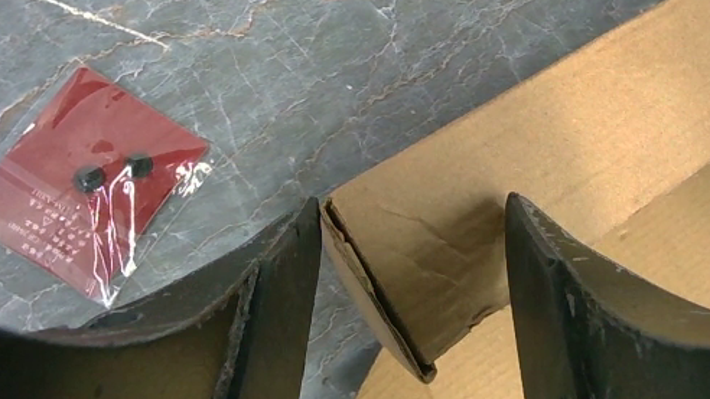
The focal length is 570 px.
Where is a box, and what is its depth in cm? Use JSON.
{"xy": [621, 136], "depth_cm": 16.3}
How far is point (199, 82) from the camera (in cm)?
23.2
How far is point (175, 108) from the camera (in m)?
0.228
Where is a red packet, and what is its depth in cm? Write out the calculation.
Pixel: (72, 196)
Opposite edges: (31, 259), (143, 104)
Apparent span = √((143 − 31)² + (259 − 104)²) = 191 px
Actual span ≈ 7.0 cm
Depth = focal length × actual span ÷ apparent span = 570 × 7.0 ÷ 191 = 20.9 cm
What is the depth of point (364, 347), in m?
0.220
